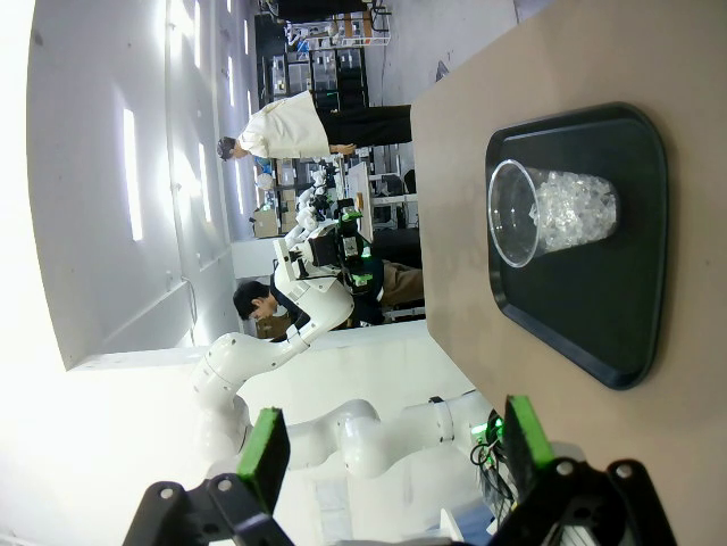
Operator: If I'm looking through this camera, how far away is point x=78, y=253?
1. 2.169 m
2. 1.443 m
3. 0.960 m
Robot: 1
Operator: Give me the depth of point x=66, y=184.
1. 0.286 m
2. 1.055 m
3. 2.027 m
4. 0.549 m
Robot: 3
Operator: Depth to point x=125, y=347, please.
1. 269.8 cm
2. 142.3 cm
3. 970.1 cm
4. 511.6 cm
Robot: 1
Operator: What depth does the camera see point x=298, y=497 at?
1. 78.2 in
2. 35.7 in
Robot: 1
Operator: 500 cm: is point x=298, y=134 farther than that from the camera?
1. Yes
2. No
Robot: 2
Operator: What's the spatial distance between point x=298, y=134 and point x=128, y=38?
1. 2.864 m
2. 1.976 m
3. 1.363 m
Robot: 2
